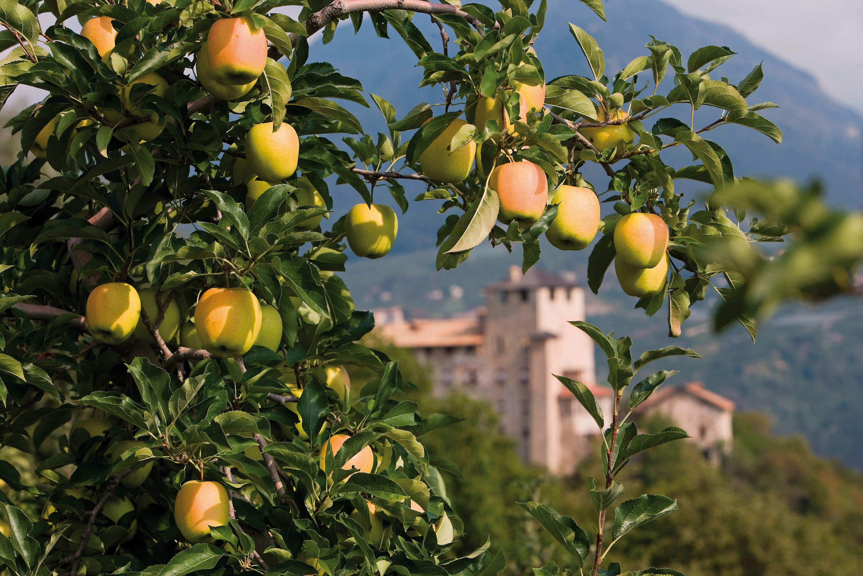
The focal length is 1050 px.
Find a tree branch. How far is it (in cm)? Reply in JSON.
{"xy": [49, 314], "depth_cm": 128.1}
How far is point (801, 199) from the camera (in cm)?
114.9
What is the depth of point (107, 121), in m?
1.254
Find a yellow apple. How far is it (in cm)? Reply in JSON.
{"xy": [136, 111], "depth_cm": 125.3}
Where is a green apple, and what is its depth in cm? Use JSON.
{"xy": [574, 218], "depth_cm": 125.6}
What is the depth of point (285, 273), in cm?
124.7
